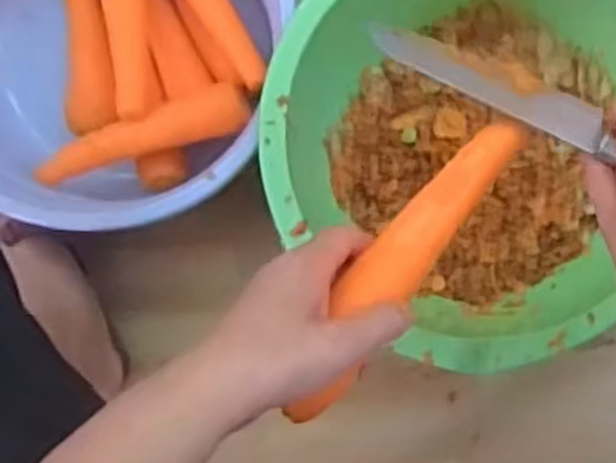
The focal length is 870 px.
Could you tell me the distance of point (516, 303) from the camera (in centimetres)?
73.0

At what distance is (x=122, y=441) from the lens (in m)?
0.360

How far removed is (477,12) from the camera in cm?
75.1

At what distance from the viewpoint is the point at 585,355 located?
0.736 meters

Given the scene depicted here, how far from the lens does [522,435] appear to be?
748mm

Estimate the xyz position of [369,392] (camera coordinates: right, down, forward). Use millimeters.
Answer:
(57, 142, 762)

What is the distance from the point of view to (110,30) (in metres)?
0.743

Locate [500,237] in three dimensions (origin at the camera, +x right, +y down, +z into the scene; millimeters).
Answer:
(169, 5, 742)

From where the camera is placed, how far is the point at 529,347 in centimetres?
63.5

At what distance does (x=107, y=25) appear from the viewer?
0.745 metres

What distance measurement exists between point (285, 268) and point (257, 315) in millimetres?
30

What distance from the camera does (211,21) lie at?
756 millimetres

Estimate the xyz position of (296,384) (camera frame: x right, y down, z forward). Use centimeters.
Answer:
(-0.3, 6.7, 38.8)
